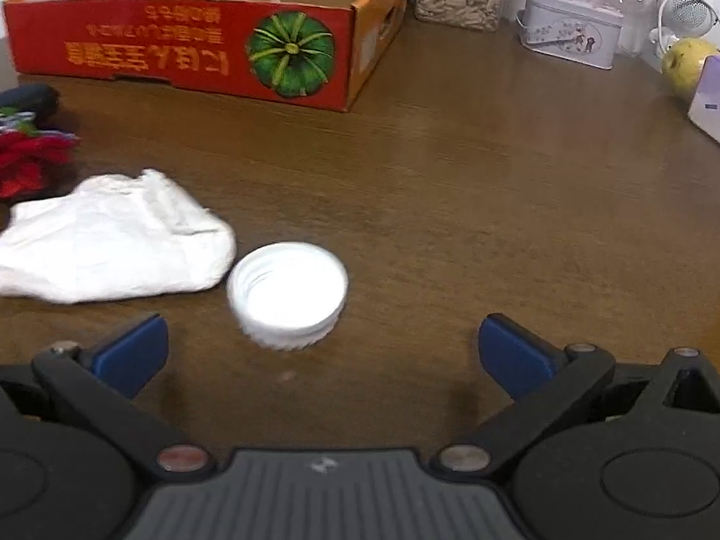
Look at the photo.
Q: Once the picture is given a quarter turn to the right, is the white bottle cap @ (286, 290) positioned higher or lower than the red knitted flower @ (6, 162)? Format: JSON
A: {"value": "lower"}
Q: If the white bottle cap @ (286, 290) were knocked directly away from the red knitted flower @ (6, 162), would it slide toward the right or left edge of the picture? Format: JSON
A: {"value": "right"}
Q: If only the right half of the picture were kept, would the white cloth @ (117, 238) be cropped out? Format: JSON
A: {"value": "yes"}
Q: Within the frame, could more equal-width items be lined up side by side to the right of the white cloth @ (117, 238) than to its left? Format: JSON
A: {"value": "yes"}
